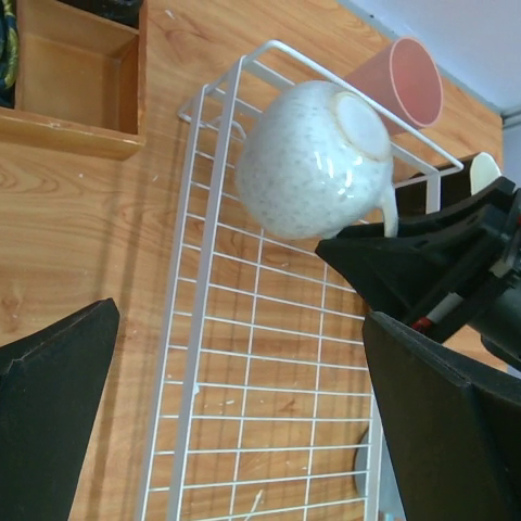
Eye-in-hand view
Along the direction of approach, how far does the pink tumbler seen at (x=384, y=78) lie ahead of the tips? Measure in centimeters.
Roughly 29.5 cm.

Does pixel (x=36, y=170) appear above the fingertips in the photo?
Yes.

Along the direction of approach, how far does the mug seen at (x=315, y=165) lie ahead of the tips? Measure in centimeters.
Roughly 11.8 cm.

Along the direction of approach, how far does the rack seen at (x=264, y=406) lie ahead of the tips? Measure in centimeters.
Roughly 8.3 cm.

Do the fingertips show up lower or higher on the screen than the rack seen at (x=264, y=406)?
The fingertips are higher in the picture.

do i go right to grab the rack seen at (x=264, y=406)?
Yes.

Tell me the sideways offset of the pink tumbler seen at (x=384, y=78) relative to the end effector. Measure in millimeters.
Close to 124 mm to the right.

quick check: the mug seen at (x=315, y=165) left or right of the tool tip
The answer is right.

